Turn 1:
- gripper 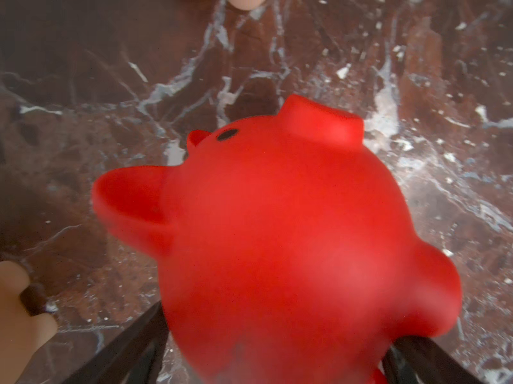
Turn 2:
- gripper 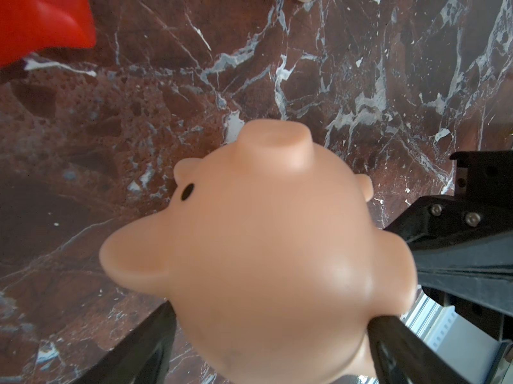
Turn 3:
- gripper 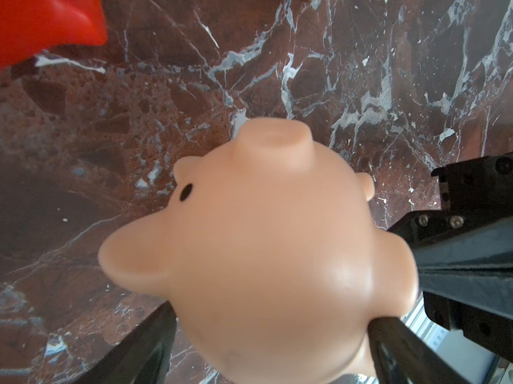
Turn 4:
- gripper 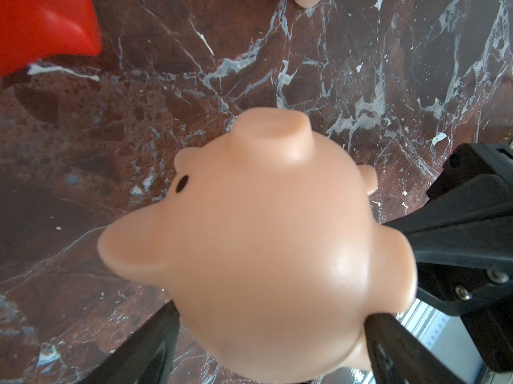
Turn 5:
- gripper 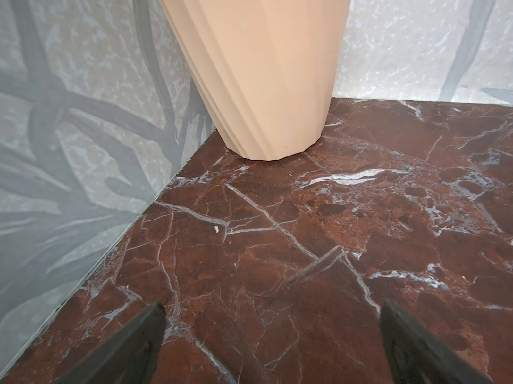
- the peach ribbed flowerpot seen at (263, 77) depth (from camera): 7.7 inches.
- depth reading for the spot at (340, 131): 11.9 inches.
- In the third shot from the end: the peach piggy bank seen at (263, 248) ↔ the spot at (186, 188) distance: 1.4 inches.
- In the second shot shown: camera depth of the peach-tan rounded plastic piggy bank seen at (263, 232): 2.6 inches.
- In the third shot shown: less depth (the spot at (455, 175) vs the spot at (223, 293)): The spot at (223, 293).
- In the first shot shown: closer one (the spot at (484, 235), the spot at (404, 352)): The spot at (404, 352).
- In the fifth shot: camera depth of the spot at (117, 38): 10.6 inches.
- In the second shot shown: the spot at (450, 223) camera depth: 4.7 inches.
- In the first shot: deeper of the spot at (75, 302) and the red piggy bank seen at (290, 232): The spot at (75, 302).
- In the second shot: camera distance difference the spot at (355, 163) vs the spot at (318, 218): 5.0 inches.
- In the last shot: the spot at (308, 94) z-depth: 8.7 inches.
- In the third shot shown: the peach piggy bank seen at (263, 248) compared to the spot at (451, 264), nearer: The peach piggy bank seen at (263, 248).
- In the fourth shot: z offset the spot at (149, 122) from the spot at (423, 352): 2.7 inches.
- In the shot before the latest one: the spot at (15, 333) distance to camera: 5.1 inches.
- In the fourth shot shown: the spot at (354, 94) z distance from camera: 7.1 inches.
